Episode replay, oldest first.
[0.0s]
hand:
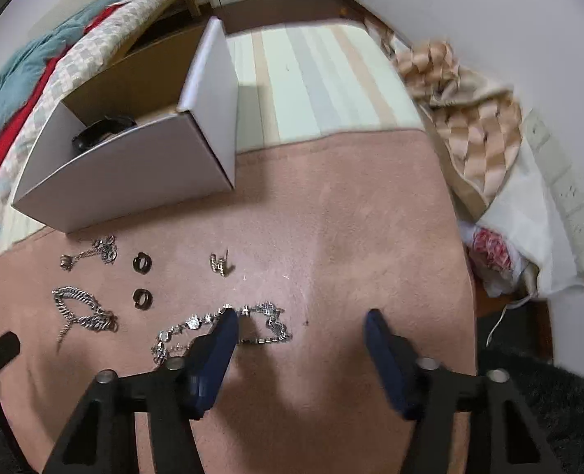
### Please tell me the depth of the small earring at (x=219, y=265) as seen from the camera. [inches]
5.5 in

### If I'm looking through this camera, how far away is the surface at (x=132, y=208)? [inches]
6.0 in

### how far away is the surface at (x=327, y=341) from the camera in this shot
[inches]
4.8 in

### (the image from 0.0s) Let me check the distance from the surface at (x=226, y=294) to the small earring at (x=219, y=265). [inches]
0.7 in

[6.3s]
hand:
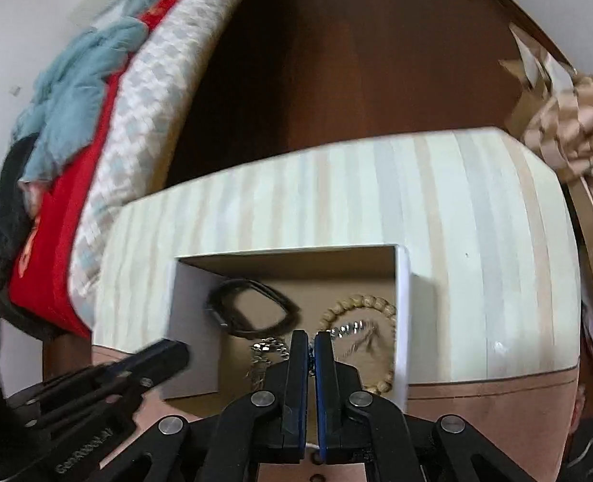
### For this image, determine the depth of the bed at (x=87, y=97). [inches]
20.0 in

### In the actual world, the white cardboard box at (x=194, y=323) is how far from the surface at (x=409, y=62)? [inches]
40.0 in

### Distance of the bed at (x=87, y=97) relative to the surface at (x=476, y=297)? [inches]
31.7 in

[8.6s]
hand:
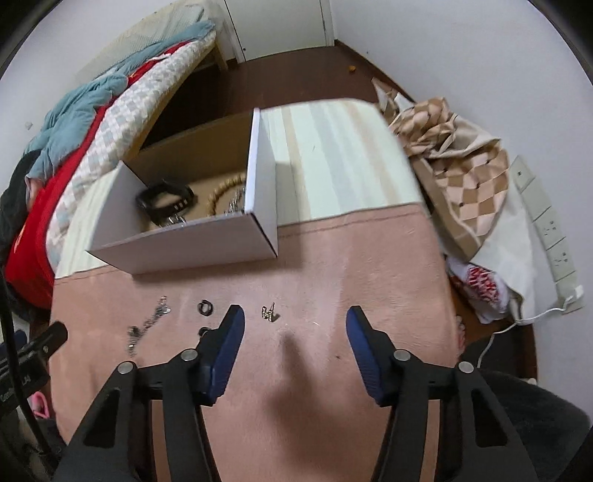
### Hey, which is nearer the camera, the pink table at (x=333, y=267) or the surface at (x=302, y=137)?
the pink table at (x=333, y=267)

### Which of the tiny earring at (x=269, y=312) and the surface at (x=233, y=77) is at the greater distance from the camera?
the surface at (x=233, y=77)

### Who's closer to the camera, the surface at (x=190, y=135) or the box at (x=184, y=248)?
the box at (x=184, y=248)

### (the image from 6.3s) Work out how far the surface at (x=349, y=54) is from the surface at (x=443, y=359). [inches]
43.4 in

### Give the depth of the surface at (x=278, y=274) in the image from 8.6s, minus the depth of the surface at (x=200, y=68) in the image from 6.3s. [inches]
-17.3 in

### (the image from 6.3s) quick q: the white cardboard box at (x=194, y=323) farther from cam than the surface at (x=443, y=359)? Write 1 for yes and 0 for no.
1

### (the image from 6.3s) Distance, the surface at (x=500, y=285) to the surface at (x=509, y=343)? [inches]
1.7 in

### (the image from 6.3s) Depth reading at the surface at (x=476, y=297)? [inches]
7.3 in

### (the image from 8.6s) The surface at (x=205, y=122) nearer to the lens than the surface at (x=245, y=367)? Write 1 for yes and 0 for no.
0

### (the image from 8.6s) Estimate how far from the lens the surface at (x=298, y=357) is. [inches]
6.2 in

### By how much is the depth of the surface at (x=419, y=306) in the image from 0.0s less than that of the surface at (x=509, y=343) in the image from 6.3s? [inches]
1.6 in

